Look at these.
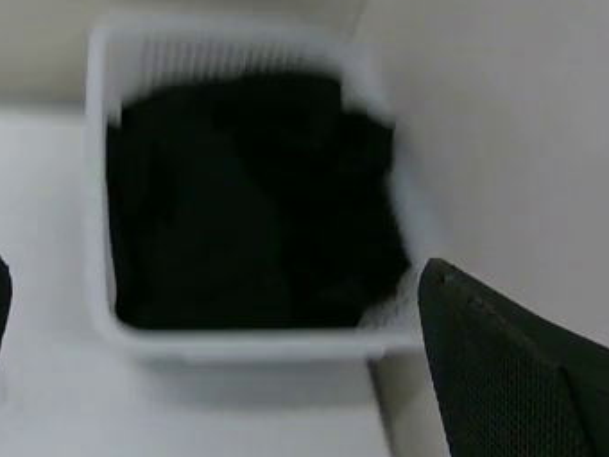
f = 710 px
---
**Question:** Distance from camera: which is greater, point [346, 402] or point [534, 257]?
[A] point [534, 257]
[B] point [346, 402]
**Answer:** B

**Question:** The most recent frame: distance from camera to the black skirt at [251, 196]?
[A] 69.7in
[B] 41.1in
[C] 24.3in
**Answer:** C

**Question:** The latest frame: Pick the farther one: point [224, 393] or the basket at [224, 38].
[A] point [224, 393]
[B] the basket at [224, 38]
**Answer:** B

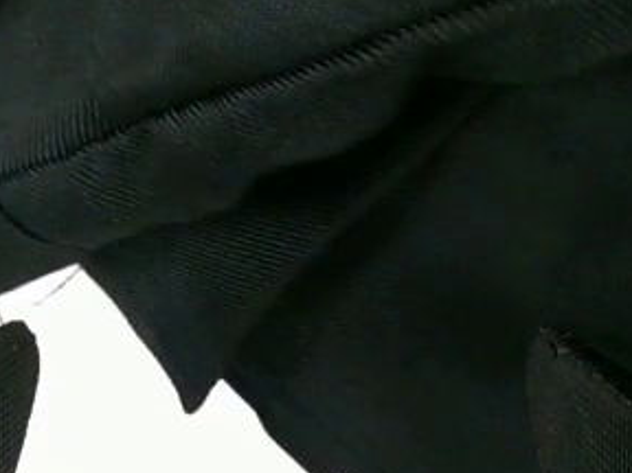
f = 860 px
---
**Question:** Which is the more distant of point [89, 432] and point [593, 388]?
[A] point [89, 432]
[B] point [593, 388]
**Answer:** A

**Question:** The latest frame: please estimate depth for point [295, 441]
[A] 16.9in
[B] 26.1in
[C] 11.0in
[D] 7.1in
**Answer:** D

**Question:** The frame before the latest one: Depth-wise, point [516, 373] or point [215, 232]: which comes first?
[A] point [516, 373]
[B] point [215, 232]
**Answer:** A

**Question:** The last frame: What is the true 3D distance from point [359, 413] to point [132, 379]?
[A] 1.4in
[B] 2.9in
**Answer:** B

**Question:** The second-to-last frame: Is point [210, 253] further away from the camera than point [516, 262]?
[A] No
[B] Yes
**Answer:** B

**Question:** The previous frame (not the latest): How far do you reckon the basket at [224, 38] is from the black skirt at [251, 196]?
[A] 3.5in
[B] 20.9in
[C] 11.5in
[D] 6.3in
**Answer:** D

